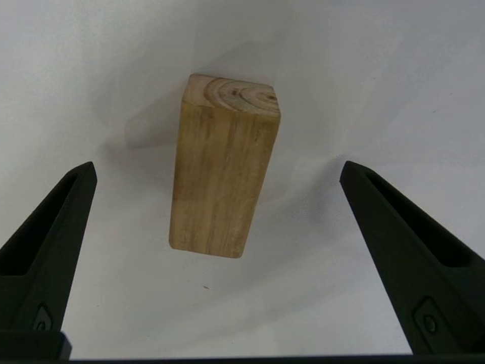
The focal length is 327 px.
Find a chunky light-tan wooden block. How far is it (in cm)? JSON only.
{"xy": [222, 172], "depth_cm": 10.4}
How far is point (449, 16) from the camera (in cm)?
10.0
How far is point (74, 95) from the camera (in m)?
0.125
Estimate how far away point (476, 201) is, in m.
0.136
